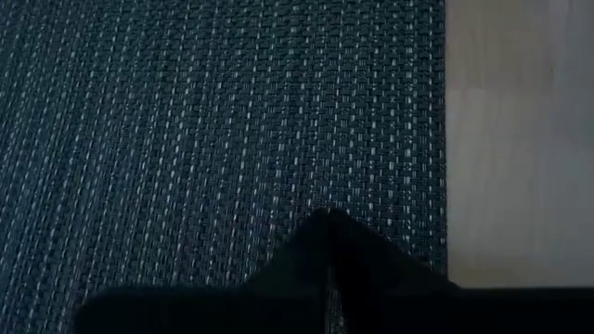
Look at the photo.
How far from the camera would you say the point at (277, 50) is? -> 4.9in
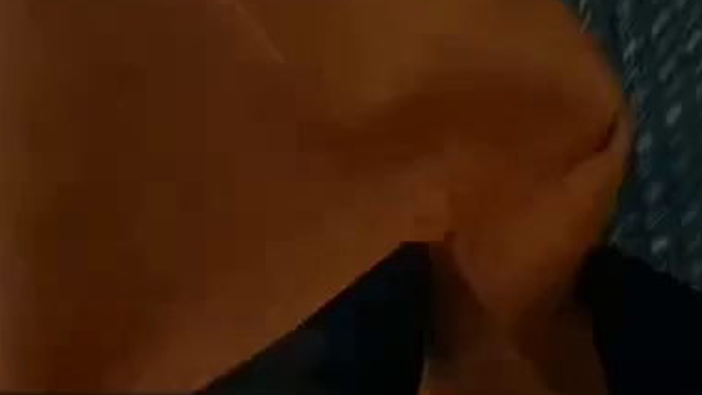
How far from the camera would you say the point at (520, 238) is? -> 3.9in
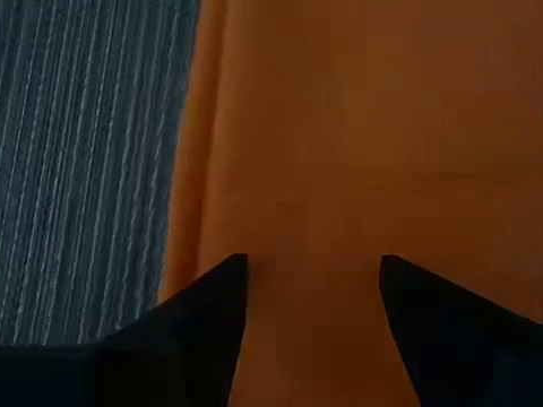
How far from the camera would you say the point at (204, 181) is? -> 5.0in
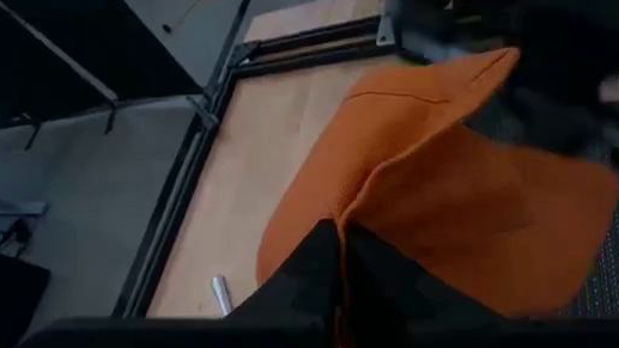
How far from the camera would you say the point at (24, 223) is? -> 107.0in
